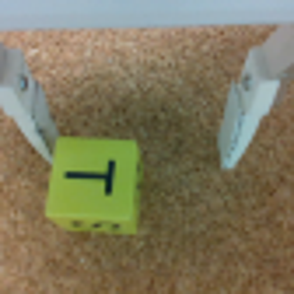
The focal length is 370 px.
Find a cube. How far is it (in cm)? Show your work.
Pixel: (92, 187)
Edge pixels: (52, 181), (139, 188)
Apparent span = sqrt((139 - 52)**2 + (188 - 181)**2) = 87 px
Physical span ~ 3.5 cm
Depth = focal length * physical span / apparent span = 370 * 3.5 / 87 = 14.9 cm
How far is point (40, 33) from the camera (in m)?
0.215
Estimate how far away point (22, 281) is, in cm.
16.8
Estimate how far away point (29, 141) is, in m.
0.192
